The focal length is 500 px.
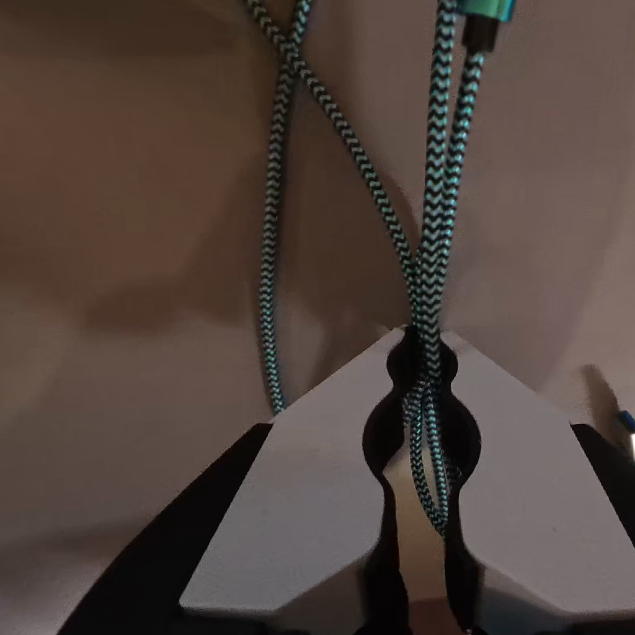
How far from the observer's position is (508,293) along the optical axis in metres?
0.14

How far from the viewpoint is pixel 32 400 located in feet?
0.61

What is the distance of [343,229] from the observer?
5.69 inches

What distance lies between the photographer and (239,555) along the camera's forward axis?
72 millimetres

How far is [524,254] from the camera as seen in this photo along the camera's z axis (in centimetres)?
13.6

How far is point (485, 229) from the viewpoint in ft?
0.45

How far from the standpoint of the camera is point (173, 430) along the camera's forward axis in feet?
0.59

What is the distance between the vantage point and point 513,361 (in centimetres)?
14.7

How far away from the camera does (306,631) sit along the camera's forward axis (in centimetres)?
6.3
